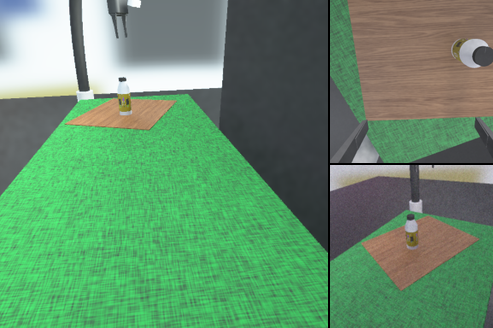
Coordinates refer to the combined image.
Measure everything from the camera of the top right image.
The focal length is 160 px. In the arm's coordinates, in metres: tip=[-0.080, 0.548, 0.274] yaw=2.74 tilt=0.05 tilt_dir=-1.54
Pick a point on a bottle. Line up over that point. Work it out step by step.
Bottle: at (473, 52)
Spot straight below the gripper: (422, 62)
Error right in the picture ≈ 0.081 m
Error up in the picture ≈ 0.034 m
Picture right, in the arm's axes = (cos(yaw), sin(yaw)) = (cos(2.74), sin(2.74)) = (-0.920, 0.391)
Picture up, in the arm's axes = (-sin(yaw), cos(yaw)) = (-0.391, -0.920)
Move = error right * picture right + error up * picture up = 0.081 * (-0.920, 0.391) + 0.034 * (-0.391, -0.920) = (-0.088, 0.000) m
Goal = tip + move = (-0.080, 0.548) + (-0.088, 0.000) = (-0.168, 0.548) m
Length of the move = sqrt((-0.088)^2 + 0.000^2) = 0.088 m
Lined up already (within 0.02 m)? 0.088 >= 0.02, so no
